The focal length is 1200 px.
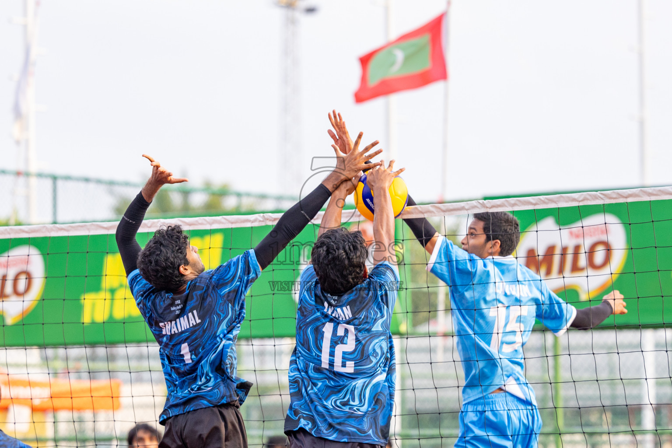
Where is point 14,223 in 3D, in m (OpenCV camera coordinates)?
(-4.49, 0.00, 16.83)

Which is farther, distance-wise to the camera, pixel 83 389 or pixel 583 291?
pixel 83 389

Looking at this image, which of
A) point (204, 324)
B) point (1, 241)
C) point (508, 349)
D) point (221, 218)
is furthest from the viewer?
point (1, 241)

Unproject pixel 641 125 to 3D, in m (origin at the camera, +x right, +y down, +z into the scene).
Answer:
(5.81, -1.87, 22.91)

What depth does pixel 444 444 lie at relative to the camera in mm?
16547

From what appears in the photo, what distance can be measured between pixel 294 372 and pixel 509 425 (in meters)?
2.09

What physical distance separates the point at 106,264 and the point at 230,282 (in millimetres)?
7782

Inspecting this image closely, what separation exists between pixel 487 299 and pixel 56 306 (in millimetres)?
7626

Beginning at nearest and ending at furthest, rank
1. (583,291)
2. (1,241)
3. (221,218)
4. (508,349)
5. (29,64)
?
1. (508,349)
2. (221,218)
3. (583,291)
4. (1,241)
5. (29,64)

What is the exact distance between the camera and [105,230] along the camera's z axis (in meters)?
10.2

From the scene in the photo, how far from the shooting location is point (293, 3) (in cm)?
6756

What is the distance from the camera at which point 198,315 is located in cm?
658

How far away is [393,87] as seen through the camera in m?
20.2

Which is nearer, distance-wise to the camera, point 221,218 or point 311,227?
point 221,218

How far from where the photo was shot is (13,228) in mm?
10242

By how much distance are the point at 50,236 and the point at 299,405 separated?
499 cm

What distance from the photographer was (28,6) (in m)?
23.5

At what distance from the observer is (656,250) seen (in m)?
11.2

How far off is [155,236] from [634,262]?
620 cm

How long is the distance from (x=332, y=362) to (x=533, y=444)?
2.46m

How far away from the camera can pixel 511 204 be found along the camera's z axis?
340 inches

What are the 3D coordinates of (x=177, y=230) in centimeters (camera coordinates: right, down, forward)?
(-89, 4, 675)

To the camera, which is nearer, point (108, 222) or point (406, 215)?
point (406, 215)
